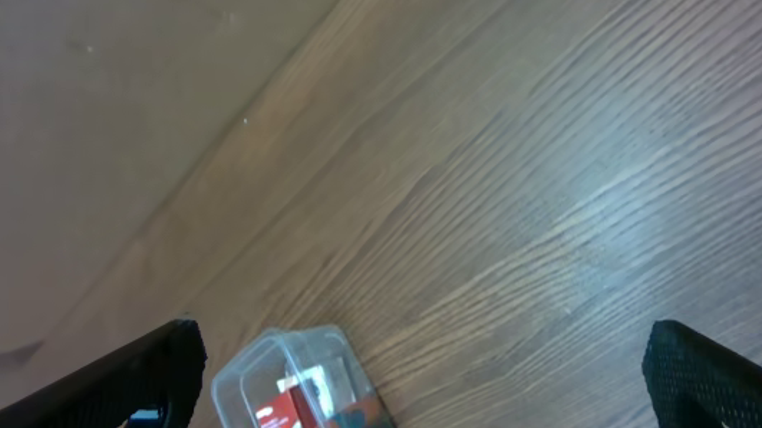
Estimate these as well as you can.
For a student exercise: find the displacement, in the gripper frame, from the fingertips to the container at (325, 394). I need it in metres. That's 0.10 meters left, 0.32 meters down and 0.26 meters forward.
